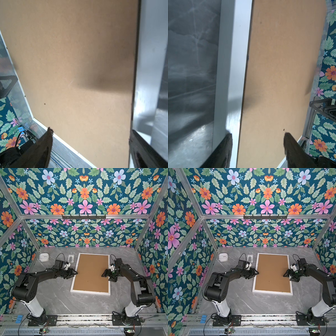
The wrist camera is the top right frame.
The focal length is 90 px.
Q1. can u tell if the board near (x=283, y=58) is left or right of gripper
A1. right

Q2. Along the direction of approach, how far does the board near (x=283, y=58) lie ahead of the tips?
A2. roughly 82 mm

